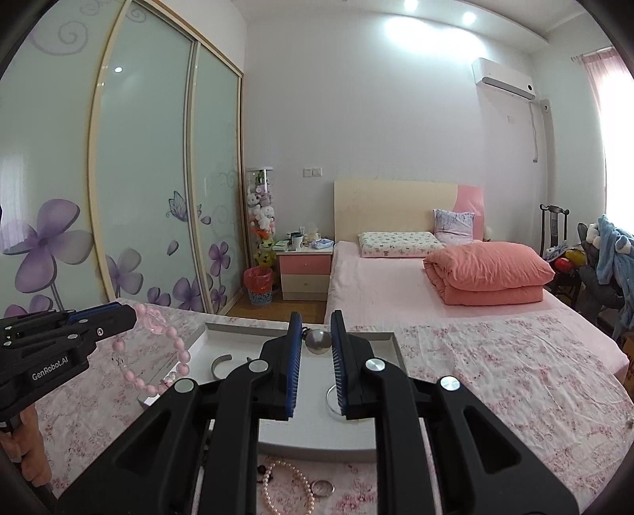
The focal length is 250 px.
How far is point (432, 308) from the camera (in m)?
1.074
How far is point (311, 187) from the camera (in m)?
2.235
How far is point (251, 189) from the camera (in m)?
2.110
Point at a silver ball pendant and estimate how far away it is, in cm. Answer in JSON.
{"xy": [317, 340], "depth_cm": 12.3}
